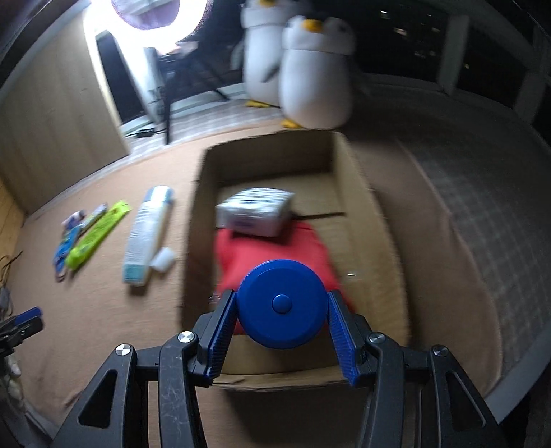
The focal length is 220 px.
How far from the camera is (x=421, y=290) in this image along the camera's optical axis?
0.645 feet

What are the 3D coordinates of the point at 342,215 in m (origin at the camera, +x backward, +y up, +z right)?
(-0.257, 0.010, 0.080)

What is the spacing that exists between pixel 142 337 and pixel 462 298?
0.385 meters

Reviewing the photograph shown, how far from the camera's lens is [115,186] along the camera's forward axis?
0.364 meters

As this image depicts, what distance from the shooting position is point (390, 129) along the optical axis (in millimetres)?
360

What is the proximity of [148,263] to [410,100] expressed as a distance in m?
0.675

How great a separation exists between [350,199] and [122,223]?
34.4 cm

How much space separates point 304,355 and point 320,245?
10.7cm

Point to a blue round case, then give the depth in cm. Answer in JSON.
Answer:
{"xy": [281, 303], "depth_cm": 10.6}

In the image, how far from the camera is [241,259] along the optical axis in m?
0.181

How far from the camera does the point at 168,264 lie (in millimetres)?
247

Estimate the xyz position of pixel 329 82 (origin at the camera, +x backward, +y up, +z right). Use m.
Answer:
(-0.271, 0.210, 0.078)

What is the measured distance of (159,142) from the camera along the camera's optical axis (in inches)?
16.88

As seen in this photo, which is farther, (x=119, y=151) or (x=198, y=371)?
(x=119, y=151)

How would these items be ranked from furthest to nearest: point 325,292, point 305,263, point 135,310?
1. point 135,310
2. point 305,263
3. point 325,292

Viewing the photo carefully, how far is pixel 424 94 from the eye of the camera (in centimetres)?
48.0

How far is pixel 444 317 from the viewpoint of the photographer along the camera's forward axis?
0.175 m

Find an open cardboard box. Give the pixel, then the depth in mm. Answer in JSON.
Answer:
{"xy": [366, 211], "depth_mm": 207}

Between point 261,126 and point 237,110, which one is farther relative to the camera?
point 237,110
